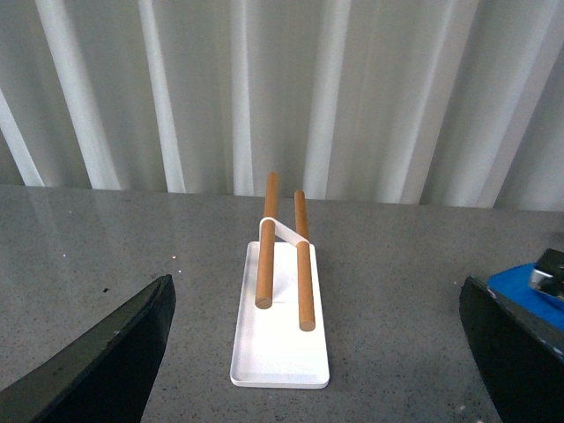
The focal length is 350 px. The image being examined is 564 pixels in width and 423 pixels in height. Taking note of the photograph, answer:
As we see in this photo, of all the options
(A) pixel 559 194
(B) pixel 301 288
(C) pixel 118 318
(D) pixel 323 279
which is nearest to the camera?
(C) pixel 118 318

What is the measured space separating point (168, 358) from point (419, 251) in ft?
1.384

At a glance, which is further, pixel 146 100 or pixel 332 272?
pixel 146 100

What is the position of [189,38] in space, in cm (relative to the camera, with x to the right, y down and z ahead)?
(-15.5, -30.1, 58.7)

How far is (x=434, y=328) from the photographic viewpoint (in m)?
0.450

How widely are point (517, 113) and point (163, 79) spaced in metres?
0.616

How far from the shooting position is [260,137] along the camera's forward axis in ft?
2.176

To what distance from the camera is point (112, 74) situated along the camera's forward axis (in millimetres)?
633

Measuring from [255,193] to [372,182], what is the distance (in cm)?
25.0

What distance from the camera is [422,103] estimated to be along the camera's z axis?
611 mm

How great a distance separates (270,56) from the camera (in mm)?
588

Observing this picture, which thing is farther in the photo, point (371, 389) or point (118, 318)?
point (371, 389)

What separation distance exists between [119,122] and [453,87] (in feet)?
2.066

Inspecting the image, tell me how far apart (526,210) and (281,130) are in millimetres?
540

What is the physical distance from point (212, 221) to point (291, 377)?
13.48 inches

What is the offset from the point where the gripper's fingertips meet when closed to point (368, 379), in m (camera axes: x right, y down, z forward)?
(0.087, 0.157, 0.283)

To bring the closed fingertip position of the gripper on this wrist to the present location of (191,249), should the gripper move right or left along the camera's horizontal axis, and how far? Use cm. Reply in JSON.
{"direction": "left", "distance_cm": 15.5}

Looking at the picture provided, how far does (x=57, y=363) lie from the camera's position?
65 mm

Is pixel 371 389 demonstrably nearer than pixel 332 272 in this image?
Yes

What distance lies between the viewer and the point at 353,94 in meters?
0.619

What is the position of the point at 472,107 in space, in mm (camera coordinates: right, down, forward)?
(351, -201, 641)

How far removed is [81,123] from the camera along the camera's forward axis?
2.142ft

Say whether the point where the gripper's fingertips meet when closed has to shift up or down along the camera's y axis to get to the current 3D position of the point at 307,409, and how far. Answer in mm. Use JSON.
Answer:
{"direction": "down", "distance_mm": 173}

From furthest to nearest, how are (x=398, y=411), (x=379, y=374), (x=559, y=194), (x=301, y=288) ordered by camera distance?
(x=559, y=194) > (x=379, y=374) > (x=398, y=411) > (x=301, y=288)

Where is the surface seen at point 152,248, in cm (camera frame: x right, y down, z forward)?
(-21.2, 5.1, 57.2)

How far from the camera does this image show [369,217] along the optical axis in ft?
2.240

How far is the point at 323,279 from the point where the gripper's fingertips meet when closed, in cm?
43.1
